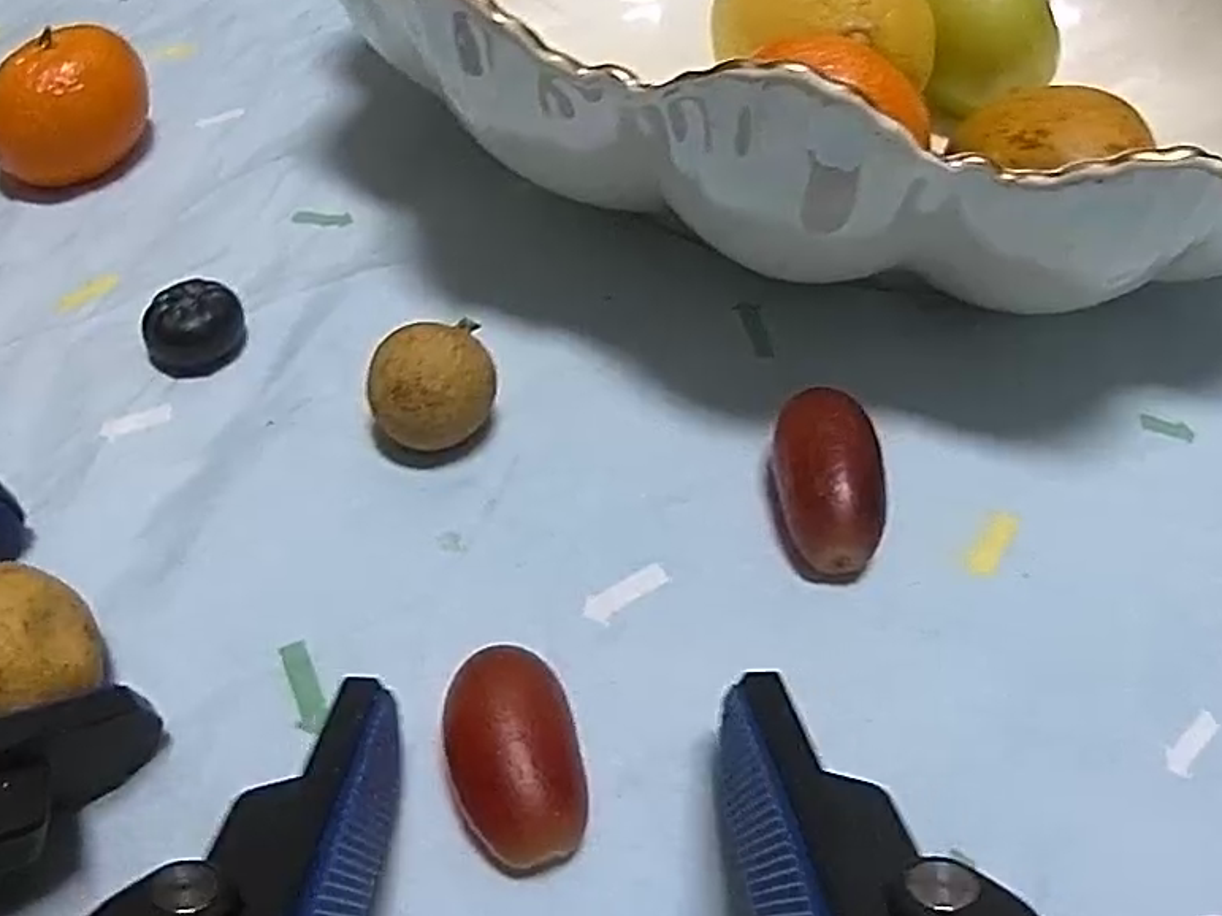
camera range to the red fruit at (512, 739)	0.12 m
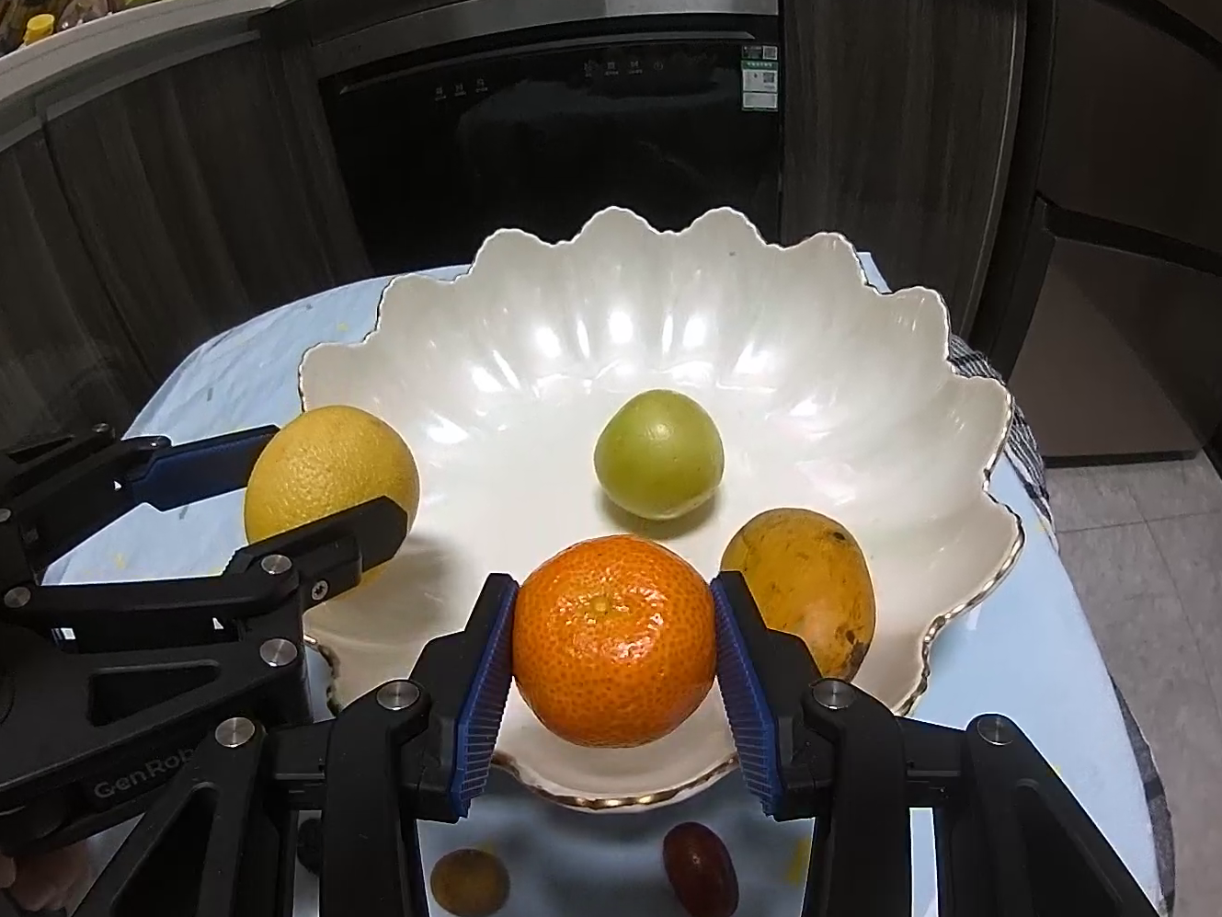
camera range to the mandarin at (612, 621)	0.10 m
